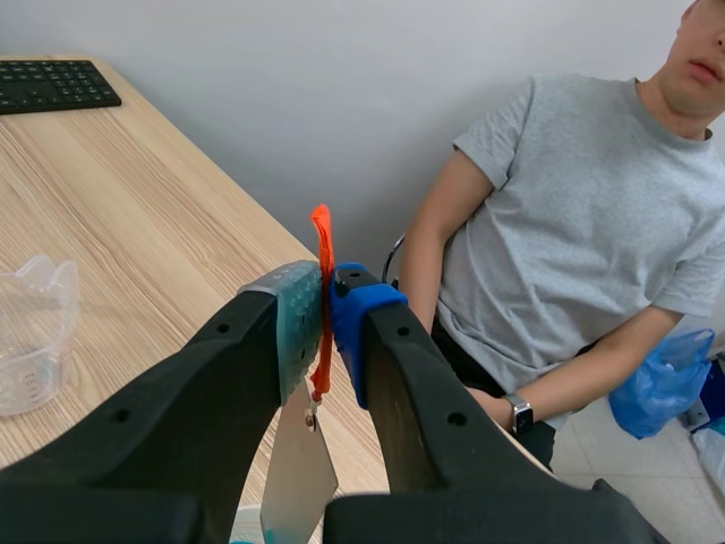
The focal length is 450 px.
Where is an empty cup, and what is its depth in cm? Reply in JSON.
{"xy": [33, 331], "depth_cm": 41.6}
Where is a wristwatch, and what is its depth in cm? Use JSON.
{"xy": [520, 416], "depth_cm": 70.7}
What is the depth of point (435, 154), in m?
0.980
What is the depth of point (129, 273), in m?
0.502
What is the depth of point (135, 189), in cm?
59.7
